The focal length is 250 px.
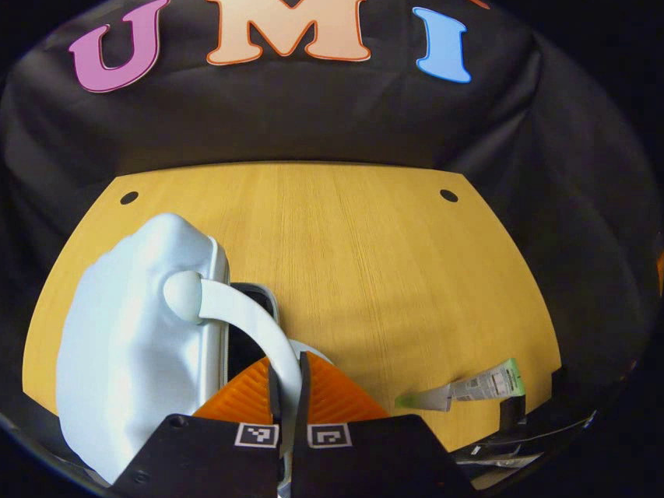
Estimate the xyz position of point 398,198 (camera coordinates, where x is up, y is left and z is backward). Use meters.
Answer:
(0.135, -0.160, -0.562)

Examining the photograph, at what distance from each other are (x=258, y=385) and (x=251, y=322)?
1.55 inches

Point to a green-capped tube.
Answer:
(467, 388)

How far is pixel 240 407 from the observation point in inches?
3.07

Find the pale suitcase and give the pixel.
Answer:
(131, 345)

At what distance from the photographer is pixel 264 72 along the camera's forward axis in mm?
382

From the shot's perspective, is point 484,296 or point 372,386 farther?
point 484,296

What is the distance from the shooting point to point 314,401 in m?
0.088

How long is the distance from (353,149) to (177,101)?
0.456 meters

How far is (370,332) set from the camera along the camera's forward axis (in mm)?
341

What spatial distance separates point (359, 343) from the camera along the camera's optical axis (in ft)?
1.076

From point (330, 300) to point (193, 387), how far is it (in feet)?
0.890

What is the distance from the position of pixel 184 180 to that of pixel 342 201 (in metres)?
0.394

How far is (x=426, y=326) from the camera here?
35.8 cm

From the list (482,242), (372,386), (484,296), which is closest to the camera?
(372,386)

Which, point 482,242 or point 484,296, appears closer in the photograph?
point 484,296

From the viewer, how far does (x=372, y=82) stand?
433mm

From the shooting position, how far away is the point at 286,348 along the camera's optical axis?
0.118m

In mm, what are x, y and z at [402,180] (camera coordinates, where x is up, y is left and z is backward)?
(206, -192, -620)
